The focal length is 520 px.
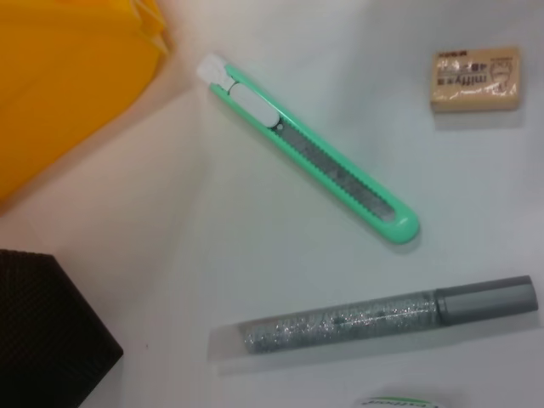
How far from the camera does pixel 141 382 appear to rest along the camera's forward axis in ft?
0.809

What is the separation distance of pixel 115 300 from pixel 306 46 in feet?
0.511

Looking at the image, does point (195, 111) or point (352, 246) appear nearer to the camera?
point (352, 246)

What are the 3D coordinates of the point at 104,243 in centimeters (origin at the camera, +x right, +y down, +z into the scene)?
(-8.4, 2.0, 26.9)

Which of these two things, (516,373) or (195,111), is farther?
(195,111)

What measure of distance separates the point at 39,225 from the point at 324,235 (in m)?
0.163

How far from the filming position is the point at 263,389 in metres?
0.223

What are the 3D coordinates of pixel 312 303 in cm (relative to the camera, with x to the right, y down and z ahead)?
(2.0, 4.2, 22.1)

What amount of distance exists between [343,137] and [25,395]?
17.0 cm

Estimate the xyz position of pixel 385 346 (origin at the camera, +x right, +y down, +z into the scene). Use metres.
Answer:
(0.047, 0.056, 0.207)

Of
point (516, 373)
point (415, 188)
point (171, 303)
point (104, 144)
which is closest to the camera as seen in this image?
point (516, 373)

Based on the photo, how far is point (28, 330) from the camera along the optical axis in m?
0.216

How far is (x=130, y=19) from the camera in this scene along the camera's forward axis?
0.711 feet

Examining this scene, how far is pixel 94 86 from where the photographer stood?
24.6cm

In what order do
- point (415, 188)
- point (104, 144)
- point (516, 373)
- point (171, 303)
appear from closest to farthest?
point (516, 373) < point (415, 188) < point (171, 303) < point (104, 144)

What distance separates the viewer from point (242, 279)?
23.6 centimetres

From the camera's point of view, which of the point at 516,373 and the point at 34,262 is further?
the point at 34,262

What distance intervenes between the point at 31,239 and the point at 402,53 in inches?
8.49

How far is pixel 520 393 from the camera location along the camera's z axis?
7.33 inches

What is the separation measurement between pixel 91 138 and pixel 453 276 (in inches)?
7.80

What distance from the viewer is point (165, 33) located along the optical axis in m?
0.279

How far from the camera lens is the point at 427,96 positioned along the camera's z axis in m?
0.219
